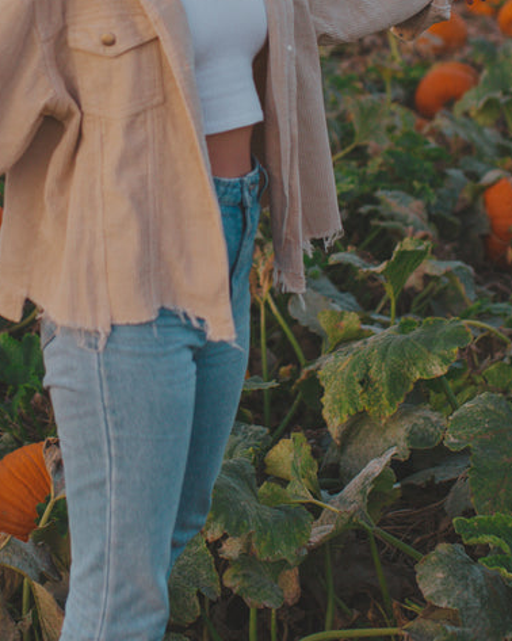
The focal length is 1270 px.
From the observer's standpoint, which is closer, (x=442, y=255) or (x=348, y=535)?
(x=348, y=535)

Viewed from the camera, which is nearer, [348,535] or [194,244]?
[194,244]

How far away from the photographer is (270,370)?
3366 millimetres

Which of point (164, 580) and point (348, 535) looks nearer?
point (164, 580)

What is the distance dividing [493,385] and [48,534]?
106 cm

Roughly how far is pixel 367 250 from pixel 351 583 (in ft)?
5.11

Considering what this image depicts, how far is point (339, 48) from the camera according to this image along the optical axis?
697cm

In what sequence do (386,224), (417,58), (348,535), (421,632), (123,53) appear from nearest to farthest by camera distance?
1. (123,53)
2. (421,632)
3. (348,535)
4. (386,224)
5. (417,58)

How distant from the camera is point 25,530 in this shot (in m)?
2.70

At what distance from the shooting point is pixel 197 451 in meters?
2.07

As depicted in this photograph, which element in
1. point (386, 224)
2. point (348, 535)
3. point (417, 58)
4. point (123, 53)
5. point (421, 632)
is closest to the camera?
point (123, 53)

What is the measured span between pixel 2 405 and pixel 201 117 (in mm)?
1478

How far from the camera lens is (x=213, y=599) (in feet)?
8.60

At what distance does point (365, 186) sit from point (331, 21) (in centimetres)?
176

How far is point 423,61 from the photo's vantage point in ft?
21.4

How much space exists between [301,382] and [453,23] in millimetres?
3974

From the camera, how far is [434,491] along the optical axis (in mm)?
3022

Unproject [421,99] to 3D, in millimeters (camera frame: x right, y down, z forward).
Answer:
(723, -963, 5527)

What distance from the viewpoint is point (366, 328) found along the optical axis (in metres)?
2.94

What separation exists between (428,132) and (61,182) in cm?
341

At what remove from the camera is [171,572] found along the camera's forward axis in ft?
8.03

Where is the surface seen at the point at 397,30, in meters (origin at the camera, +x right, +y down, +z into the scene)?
(0.29, -0.59, 2.56)

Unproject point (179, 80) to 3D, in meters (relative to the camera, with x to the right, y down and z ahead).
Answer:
(-0.11, -0.33, 1.75)
